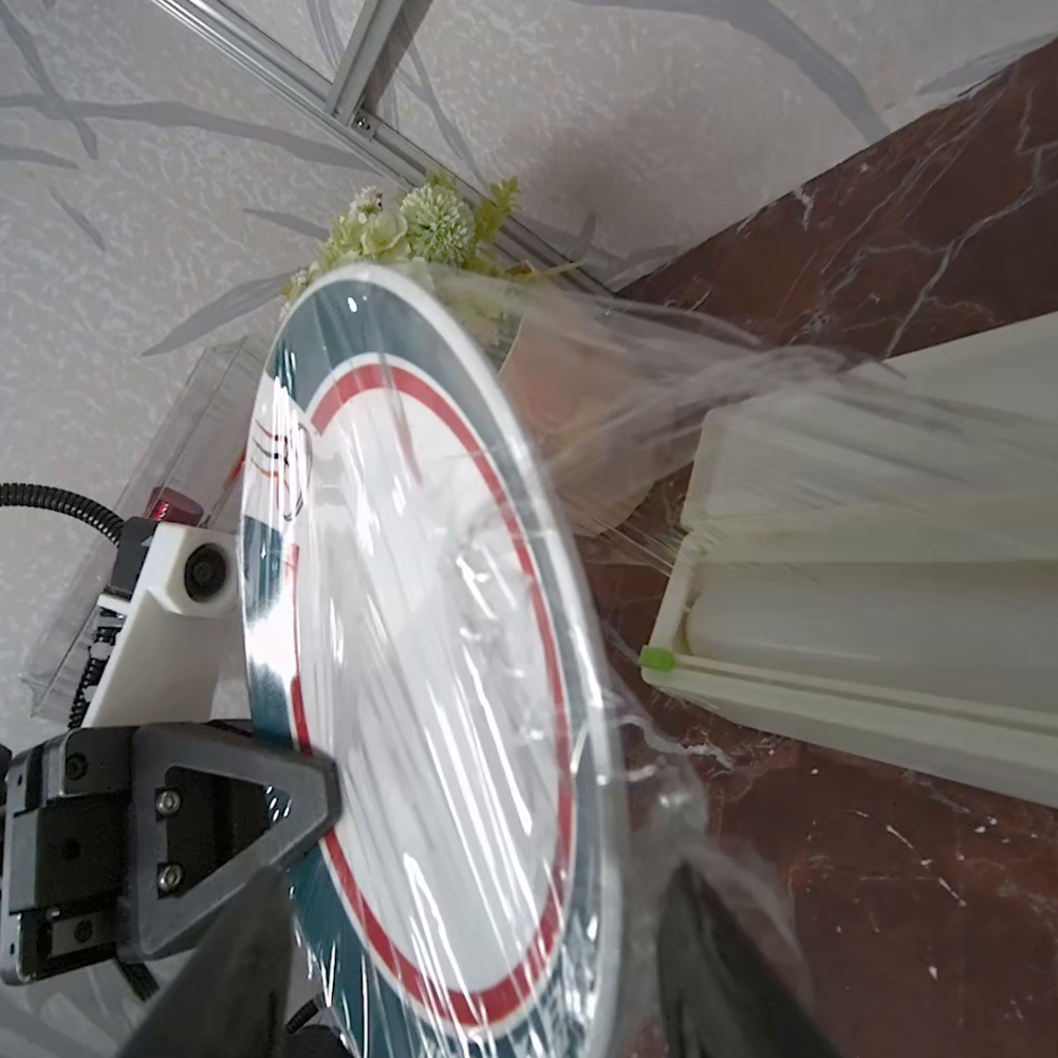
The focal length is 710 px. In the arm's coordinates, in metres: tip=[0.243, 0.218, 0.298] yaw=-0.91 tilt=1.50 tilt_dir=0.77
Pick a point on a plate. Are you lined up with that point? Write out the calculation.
Plate: at (424, 667)
Going straight down, the gripper lands at: (583, 938)
Offset right in the image ≈ -0.026 m
Offset up in the image ≈ 0.059 m
Image right, in the arm's axes = (cos(yaw), sin(yaw)) = (cos(-0.91), sin(-0.91)) = (0.614, -0.790)
Image up, in the arm's axes = (-sin(yaw), cos(yaw)) = (0.790, 0.614)
Move = offset right × image right + offset up × image up = -0.026 × (0.614, -0.790) + 0.059 × (0.790, 0.614) = (0.031, 0.057) m
Goal = tip + move = (0.243, 0.218) + (0.031, 0.057) = (0.274, 0.275) m
Length of the move = √(0.031² + 0.057²) = 0.065 m
Lined up (within 0.02 m)? 0.065 ≥ 0.02, so no
